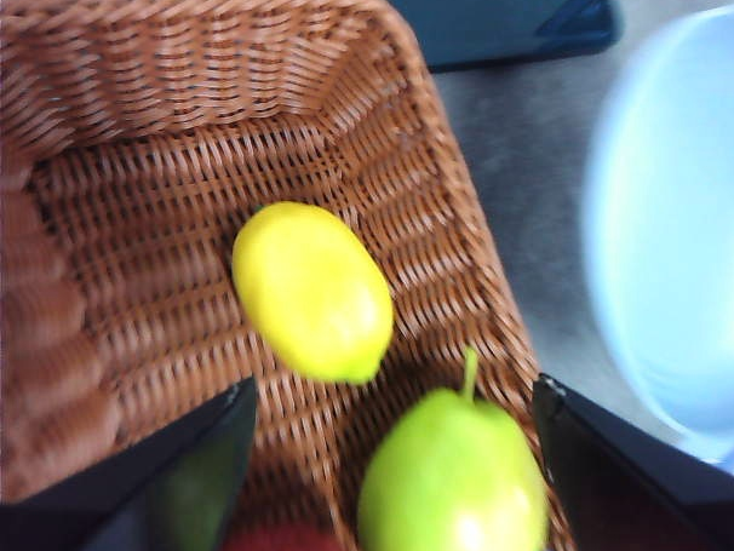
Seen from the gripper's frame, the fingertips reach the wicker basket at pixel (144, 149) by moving 10.8 cm to the left, 4.2 cm up and 12.7 cm forward.
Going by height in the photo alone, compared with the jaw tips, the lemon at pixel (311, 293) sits higher.
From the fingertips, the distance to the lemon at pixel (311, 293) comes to 8.2 cm.
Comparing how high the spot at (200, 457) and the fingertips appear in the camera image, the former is lower.
